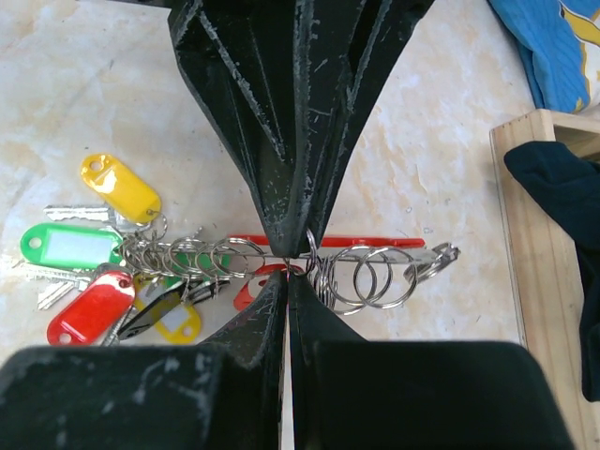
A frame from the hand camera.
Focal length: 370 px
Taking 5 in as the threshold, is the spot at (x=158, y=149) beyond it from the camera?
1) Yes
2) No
1
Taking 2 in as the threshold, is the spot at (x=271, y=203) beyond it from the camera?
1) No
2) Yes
2
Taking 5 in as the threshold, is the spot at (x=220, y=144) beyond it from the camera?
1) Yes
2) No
1
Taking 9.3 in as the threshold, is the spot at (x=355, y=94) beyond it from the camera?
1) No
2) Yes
1
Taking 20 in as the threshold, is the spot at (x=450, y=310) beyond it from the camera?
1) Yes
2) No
2
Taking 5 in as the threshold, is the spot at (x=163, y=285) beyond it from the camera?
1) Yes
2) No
1
